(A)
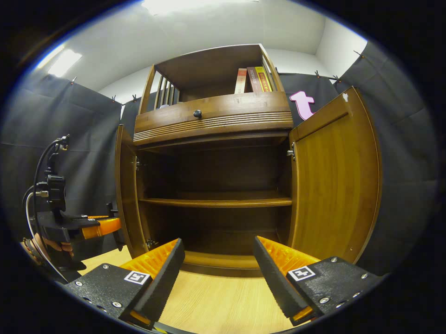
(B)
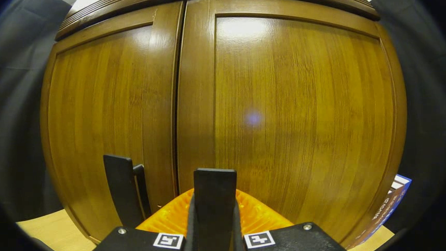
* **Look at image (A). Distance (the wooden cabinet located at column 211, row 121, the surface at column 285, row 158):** 30.5 centimeters
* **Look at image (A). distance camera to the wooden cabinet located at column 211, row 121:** 46.9 centimeters
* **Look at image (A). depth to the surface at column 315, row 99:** 87.3 centimeters
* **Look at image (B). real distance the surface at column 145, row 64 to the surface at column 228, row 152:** 13.2 centimeters
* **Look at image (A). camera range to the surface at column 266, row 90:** 58.3 centimeters
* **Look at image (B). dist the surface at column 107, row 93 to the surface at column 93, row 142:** 7.4 centimeters
